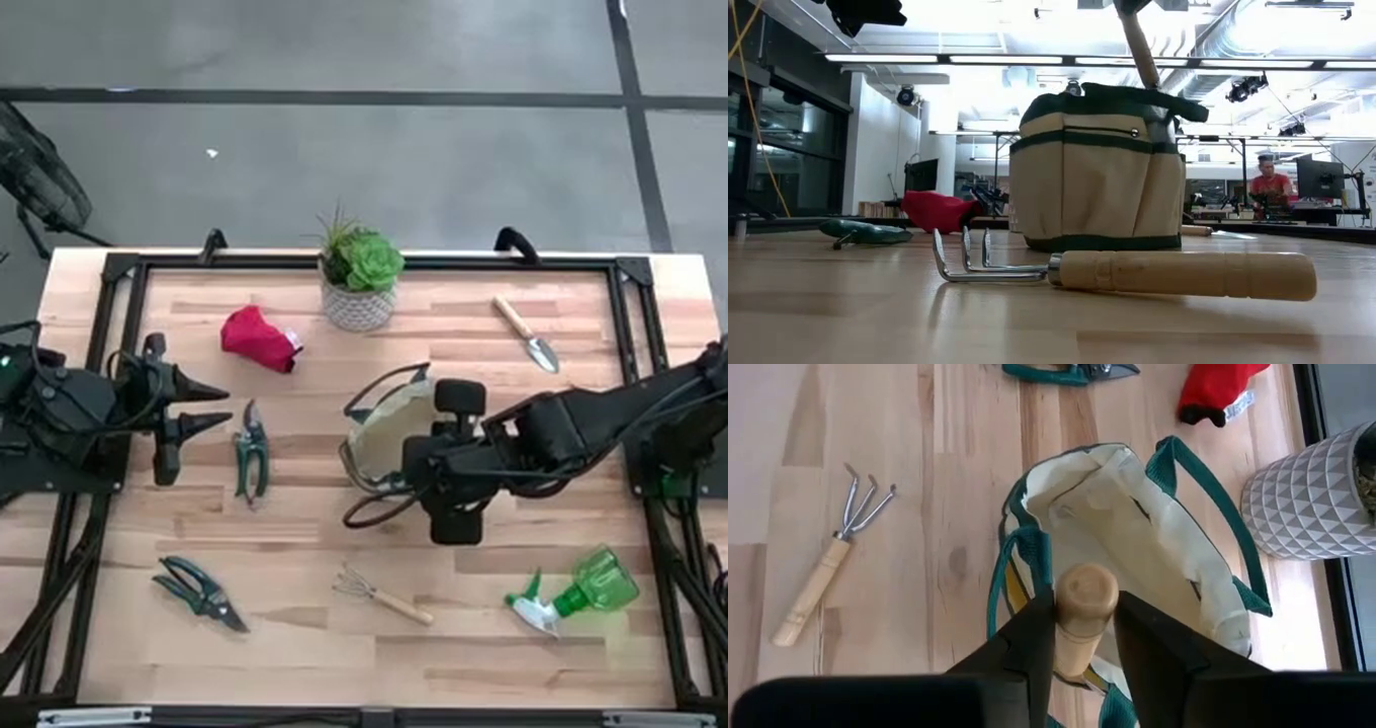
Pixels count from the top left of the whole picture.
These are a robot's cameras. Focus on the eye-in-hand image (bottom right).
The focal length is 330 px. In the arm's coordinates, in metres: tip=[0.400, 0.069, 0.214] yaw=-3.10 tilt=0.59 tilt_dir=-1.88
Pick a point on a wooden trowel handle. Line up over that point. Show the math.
Wooden trowel handle: at (1084, 599)
Where the gripper would land: (1090, 602)
Error right in the picture: about -0.008 m
Error up in the picture: about 0.000 m
Picture right, in the arm's axes = (cos(yaw), sin(yaw)) = (cos(-3.10), sin(-3.10)) = (-0.999, -0.042)
Picture up, in the arm's axes = (-sin(yaw), cos(yaw)) = (0.042, -0.999)
Move = error right * picture right + error up * picture up = -0.008 * (-0.999, -0.042) + 0.000 * (0.042, -0.999) = (0.008, 0.000) m
New position = tip + move = (0.400, 0.069) + (0.008, 0.000) = (0.408, 0.069) m
Distance to move = sqrt(0.008^2 + 0.000^2) = 0.008 m
Lined up already (within 0.02 m)? 0.008 < 0.02, so yes
